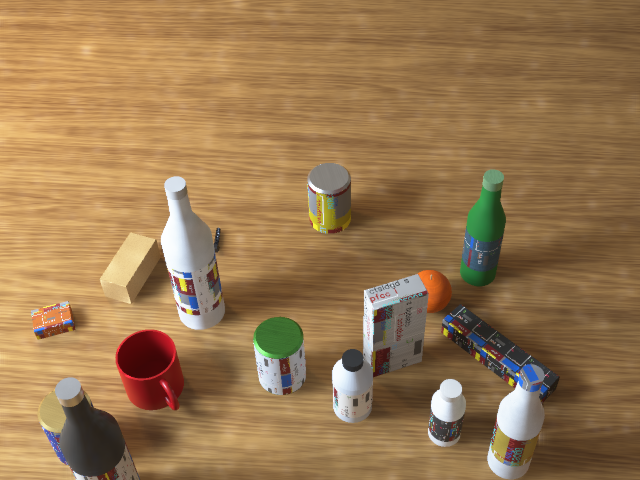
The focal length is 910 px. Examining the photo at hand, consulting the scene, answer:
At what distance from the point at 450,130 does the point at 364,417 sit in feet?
2.148

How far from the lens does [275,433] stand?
1356mm

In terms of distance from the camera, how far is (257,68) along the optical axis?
6.262 feet

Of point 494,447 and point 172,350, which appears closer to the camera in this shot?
point 494,447

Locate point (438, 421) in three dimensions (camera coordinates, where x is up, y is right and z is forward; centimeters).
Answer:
(-25.6, 16.7, 128.8)

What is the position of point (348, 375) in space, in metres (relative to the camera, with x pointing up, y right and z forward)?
(-0.191, 0.040, 1.288)

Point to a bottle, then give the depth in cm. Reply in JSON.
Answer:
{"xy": [484, 233], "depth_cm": 142.1}

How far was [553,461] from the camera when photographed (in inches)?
51.76

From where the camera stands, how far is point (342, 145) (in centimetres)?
175.1

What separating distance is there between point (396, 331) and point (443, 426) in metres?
0.152

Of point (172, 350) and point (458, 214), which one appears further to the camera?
point (458, 214)

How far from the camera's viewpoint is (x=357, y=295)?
1.518 metres

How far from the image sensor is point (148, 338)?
1.393m

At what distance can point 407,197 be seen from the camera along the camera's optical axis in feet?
5.441

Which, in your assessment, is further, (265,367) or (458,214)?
(458,214)

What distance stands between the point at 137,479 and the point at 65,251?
0.504 meters

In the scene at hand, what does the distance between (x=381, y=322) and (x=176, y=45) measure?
3.080ft

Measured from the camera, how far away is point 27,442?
4.455 ft
